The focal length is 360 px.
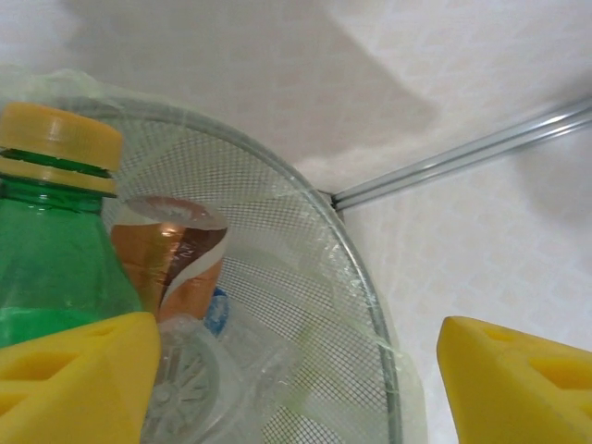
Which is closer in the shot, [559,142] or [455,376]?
[455,376]

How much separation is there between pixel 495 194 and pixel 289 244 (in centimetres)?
51.2

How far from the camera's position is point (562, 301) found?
0.525 meters

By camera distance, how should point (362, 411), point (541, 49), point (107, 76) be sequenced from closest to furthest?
point (362, 411), point (107, 76), point (541, 49)

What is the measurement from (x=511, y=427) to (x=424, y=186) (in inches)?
26.34

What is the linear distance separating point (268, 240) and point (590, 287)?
521mm

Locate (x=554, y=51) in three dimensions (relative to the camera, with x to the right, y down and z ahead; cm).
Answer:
(28.6, -18.6, 39.5)

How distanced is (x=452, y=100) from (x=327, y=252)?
35.9 cm

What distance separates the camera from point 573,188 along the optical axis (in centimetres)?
53.3

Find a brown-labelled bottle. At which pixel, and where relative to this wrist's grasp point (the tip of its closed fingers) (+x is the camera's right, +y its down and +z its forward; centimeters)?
(171, 259), offset (-6.0, -1.1, 7.9)

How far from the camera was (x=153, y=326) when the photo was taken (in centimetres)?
9.3

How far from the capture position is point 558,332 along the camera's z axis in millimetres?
523

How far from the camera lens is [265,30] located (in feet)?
1.051

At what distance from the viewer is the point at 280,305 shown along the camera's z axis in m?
0.260

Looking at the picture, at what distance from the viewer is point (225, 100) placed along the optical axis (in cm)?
41.6

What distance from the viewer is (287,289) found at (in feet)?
0.817

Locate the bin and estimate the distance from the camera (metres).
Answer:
[278, 240], 0.227 metres

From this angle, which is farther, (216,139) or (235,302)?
(235,302)

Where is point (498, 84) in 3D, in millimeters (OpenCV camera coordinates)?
(254, -170, 448)

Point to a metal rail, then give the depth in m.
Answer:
(463, 158), 0.628 m

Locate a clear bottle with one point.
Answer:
[180, 388]

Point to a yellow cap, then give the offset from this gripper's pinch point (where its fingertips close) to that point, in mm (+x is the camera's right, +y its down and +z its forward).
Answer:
(60,139), offset (-67, -53, 6)

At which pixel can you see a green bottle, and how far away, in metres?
[56, 268], 0.100 metres
